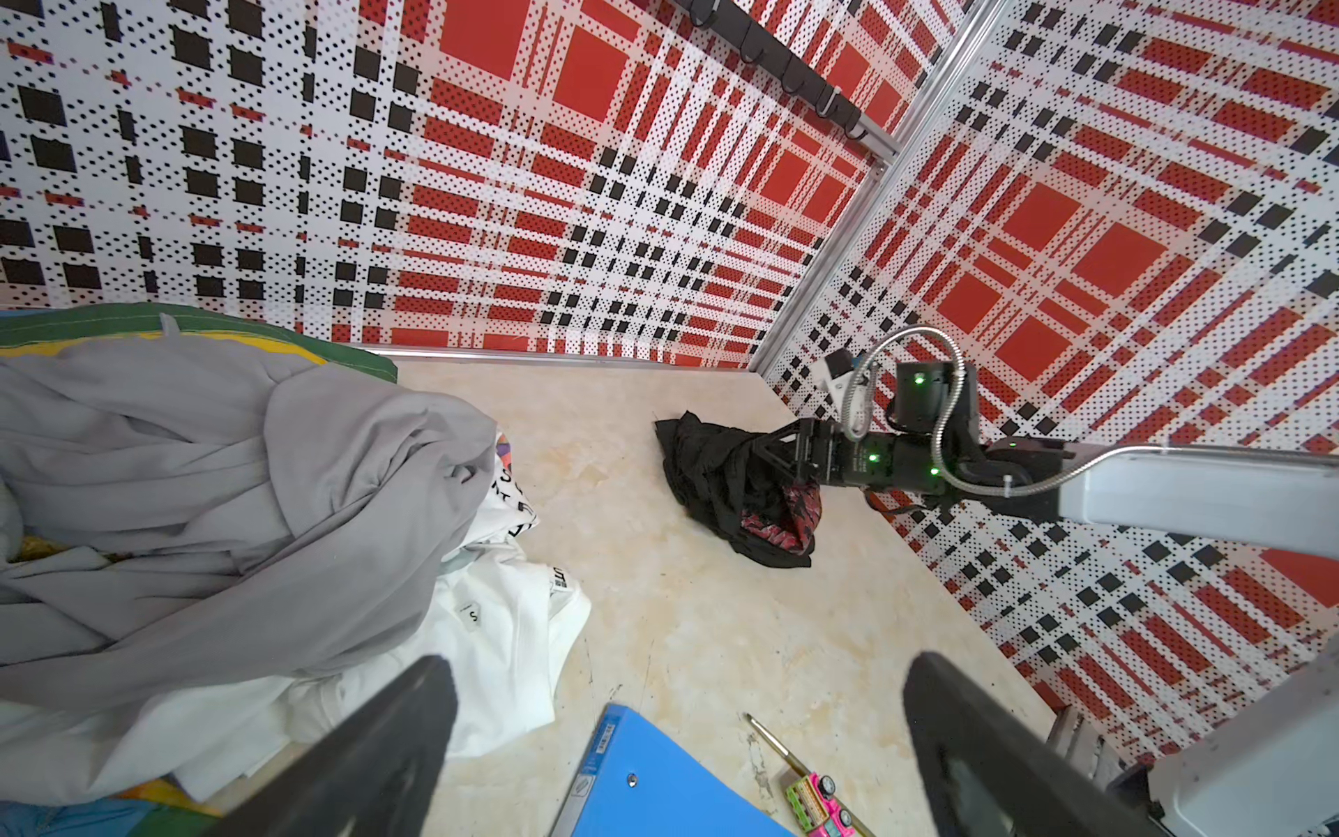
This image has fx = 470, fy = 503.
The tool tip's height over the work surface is 31cm.
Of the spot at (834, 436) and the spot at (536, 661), the spot at (536, 661) is lower.
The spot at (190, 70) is 22cm above the work surface.
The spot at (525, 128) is 26cm above the work surface.
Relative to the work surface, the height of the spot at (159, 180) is 13cm.
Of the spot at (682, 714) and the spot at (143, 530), the spot at (143, 530) is higher.
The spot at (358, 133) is 21cm above the work surface.
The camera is 39cm above the work surface.
